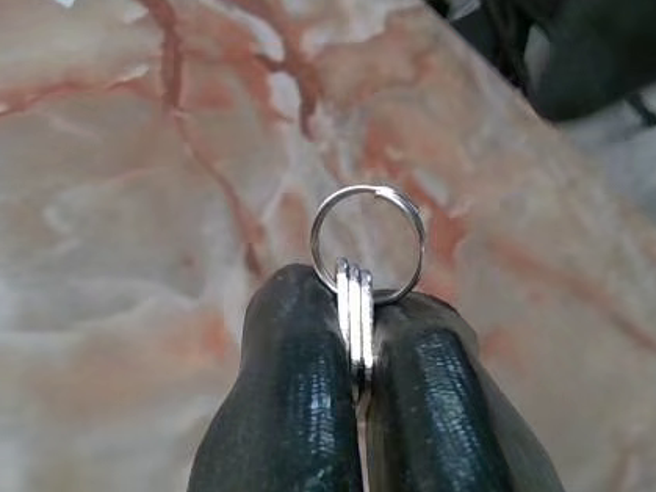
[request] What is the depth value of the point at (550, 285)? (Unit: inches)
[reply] 17.8 in, roughly.
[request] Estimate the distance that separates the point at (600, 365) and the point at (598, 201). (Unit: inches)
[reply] Roughly 6.3 in in a straight line.
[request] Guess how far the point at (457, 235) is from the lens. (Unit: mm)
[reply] That's 399 mm.
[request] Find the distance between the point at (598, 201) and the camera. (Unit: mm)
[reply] The point at (598, 201) sits about 555 mm away.
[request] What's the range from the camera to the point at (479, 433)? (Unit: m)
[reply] It's roughly 0.061 m from the lens.
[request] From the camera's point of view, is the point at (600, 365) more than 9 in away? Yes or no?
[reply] Yes.
